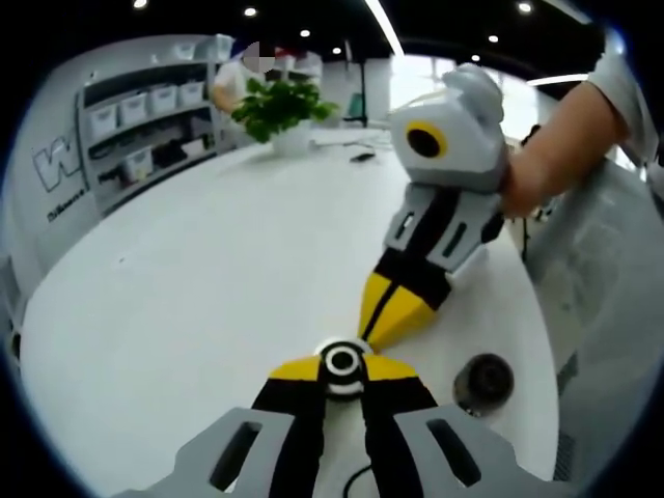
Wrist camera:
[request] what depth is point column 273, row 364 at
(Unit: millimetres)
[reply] 136 millimetres
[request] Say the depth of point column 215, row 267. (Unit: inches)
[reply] 8.8 inches
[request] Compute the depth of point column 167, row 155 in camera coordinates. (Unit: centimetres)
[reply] 153.9 centimetres
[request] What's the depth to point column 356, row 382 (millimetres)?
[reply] 105 millimetres
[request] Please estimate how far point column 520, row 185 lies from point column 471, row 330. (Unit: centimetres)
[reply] 12.2 centimetres
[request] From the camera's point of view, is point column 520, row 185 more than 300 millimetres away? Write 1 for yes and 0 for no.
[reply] 0
